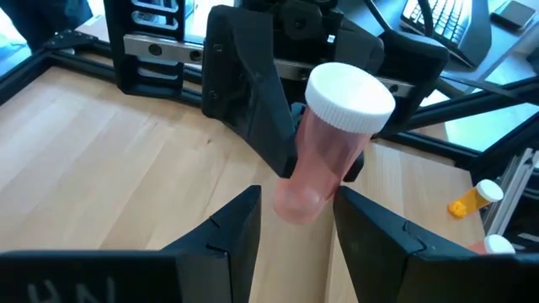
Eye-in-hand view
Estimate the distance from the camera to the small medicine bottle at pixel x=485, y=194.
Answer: around 31.4 centimetres
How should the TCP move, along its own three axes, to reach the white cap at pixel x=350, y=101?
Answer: right: 1.3 centimetres, up: 4.2 centimetres, back: 1.5 centimetres
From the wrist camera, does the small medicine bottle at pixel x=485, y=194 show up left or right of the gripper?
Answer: right
